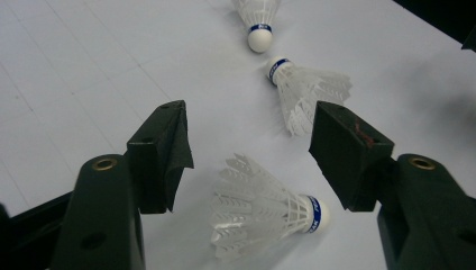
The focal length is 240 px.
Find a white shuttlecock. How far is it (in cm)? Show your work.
Location: (307, 84)
Edge pixels: (281, 99), (343, 75)
Apparent size = sqrt((343 - 281)^2 + (99 - 75)^2) = 66 px
Actual size ≈ 5.4 cm
Distance = focal length * actual size / apparent size = 240 * 5.4 / 66 = 19.6 cm
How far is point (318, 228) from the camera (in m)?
0.161
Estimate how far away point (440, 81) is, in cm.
30.4
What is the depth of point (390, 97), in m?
0.274
